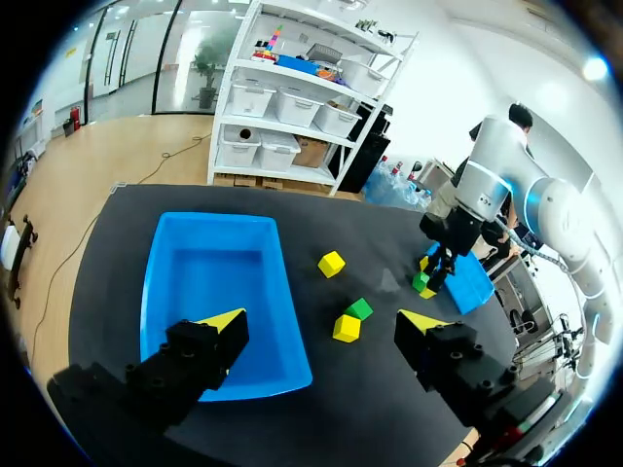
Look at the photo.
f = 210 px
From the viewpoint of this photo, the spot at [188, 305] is 22.2 centimetres away.
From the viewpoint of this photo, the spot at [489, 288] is 45.9 centimetres away.
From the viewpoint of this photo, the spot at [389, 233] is 52.9 centimetres away.
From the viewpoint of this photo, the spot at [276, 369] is 22.0 centimetres away.
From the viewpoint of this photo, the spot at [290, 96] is 111.5 centimetres away.
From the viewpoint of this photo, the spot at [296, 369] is 18.9 centimetres away.
